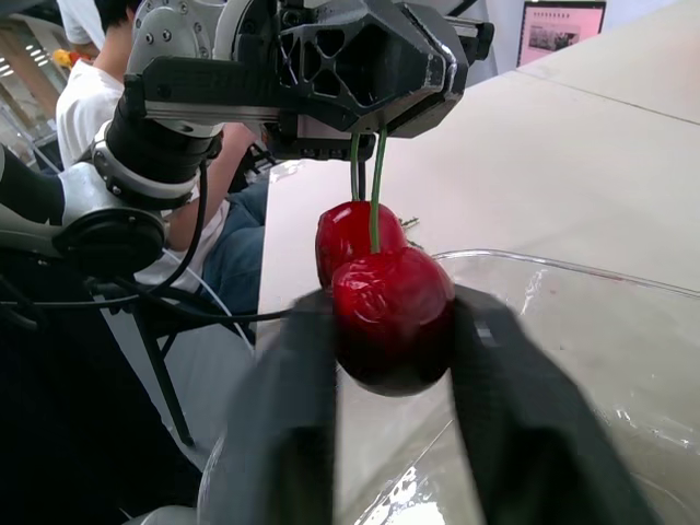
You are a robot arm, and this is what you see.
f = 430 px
Seen from the camera, which is farther off, the spot at pixel 130,174 or the spot at pixel 137,82?
spot at pixel 130,174
the spot at pixel 136,81 vs the spot at pixel 171,464, which is further away
spot at pixel 171,464
Tell me how far into the scene the spot at pixel 164,63 sits, measured from the camera. In millimetres, please. No need to be exact. Just the number.
121
What depth does the camera see the spot at pixel 496,356 at, in millimetres? No need to be exact. Just the number.
67
How far is the spot at pixel 454,59 from where the picture was taken, in millimetres? No need to be exact. Just the number.
71
